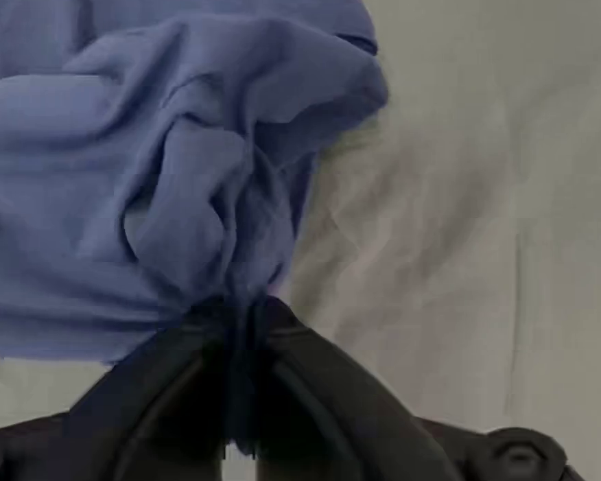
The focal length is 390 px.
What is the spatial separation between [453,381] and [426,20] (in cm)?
16.9

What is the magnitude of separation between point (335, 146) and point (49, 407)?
169 mm

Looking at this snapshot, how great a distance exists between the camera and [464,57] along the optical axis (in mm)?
170

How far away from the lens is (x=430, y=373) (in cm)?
15.2

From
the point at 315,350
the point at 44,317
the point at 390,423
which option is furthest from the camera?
the point at 44,317

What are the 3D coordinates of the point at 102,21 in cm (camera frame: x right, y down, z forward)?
(-9.7, -10.3, 15.1)

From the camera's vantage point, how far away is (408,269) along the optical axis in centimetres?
15.6

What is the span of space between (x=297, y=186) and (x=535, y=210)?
0.11 m

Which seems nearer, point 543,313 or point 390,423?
point 390,423

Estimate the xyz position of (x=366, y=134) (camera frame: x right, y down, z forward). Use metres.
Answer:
(0.029, -0.044, 0.161)

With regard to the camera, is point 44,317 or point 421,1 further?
point 421,1

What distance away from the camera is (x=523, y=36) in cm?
17.4

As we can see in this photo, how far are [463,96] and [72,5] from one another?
0.20 m

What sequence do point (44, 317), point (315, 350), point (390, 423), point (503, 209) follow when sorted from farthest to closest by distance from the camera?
point (503, 209) > point (44, 317) > point (315, 350) > point (390, 423)

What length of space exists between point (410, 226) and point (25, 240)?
0.16m

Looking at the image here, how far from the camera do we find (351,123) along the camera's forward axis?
0.16 meters

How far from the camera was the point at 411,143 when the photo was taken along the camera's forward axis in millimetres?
162

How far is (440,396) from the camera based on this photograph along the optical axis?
5.96 inches

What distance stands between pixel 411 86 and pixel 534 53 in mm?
83

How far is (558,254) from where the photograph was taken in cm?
16.1

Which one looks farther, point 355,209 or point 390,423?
point 355,209

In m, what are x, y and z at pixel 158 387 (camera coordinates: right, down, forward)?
(-0.027, 0.031, 0.073)

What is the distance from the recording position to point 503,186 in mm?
163
